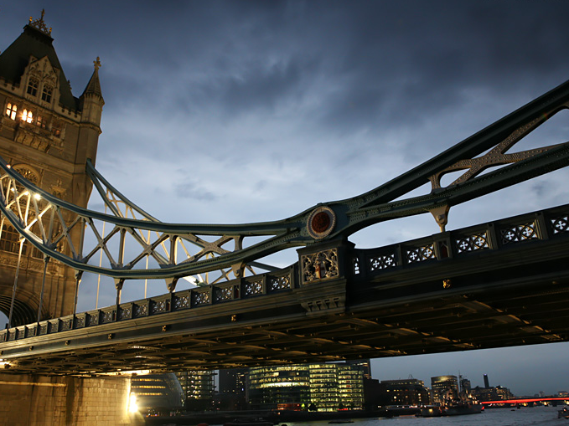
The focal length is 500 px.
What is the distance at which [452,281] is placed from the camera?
42.9 ft

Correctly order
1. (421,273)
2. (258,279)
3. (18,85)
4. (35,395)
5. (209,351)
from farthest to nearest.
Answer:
(18,85)
(35,395)
(209,351)
(258,279)
(421,273)

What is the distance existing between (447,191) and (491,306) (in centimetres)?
352

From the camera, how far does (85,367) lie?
3211 centimetres

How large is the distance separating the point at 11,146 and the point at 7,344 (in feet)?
73.9

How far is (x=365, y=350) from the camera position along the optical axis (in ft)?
79.1

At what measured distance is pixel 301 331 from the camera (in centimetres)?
1866

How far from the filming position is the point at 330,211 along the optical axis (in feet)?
53.5

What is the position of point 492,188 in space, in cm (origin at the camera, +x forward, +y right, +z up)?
(1373, 561, 65)

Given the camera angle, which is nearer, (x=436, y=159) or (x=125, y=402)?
(x=436, y=159)

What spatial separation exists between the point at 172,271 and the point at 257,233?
4582 mm

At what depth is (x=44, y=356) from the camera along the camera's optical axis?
25.7 metres

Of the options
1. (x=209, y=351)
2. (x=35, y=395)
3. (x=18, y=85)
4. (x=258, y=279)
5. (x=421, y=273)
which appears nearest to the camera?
(x=421, y=273)

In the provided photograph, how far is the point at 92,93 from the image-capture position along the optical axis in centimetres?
5019

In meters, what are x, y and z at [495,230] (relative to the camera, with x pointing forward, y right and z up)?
(12.57, 5.22, -0.44)

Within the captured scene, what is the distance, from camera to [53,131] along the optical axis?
151ft

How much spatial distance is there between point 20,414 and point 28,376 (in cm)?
263

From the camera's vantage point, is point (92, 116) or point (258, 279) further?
point (92, 116)

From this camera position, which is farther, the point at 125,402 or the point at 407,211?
the point at 125,402

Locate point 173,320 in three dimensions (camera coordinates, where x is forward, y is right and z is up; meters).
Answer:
(19.02, -4.29, -4.16)

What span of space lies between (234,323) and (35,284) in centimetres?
3063

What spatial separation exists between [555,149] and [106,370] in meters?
31.4

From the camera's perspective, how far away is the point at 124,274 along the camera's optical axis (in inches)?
900
